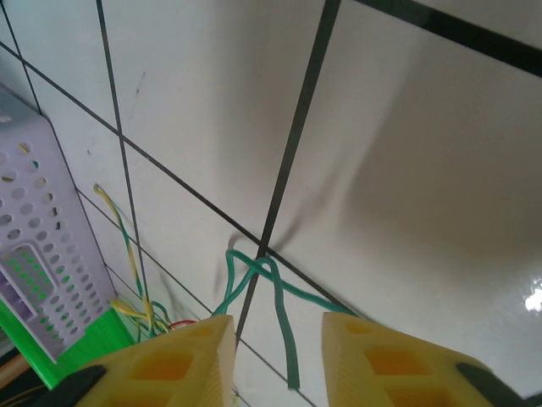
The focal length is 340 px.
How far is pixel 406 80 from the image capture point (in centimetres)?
7.6

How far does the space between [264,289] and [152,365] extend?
9.7 centimetres

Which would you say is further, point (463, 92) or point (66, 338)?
point (66, 338)

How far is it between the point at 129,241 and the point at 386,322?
7.96 inches

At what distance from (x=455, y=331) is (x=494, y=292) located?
2.2 centimetres

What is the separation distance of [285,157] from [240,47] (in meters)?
0.037

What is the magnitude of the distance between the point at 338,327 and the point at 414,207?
0.039 m

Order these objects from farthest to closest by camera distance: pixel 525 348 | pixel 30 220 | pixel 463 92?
pixel 30 220
pixel 525 348
pixel 463 92

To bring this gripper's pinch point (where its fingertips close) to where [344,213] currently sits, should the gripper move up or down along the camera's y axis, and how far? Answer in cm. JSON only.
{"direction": "up", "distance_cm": 3.2}

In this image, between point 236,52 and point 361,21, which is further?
point 236,52

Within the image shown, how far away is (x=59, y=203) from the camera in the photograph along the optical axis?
264 millimetres

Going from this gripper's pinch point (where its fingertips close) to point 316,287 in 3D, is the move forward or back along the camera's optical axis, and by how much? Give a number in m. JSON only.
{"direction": "forward", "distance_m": 0.044}

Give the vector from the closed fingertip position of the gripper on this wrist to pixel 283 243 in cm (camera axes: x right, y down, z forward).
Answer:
(0.3, -1.9, 4.4)

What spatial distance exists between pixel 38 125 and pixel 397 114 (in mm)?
241

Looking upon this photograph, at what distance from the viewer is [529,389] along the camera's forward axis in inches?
3.84

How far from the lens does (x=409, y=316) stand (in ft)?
0.371

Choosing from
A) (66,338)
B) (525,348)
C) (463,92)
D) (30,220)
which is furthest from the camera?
(66,338)

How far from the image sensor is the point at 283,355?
0.623ft

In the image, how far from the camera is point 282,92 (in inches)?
3.93

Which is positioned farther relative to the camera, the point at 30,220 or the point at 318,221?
the point at 30,220

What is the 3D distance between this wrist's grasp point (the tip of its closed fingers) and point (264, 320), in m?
0.093

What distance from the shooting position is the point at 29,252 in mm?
259

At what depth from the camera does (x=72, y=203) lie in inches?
10.82

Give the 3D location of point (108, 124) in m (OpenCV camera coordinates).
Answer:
(-0.088, -0.045, 0.180)

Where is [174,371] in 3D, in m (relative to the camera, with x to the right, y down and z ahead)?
(-0.021, 0.036, 0.072)

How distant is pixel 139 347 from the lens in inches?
2.81

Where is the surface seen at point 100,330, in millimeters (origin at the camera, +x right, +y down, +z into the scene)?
(-213, 154, 415)
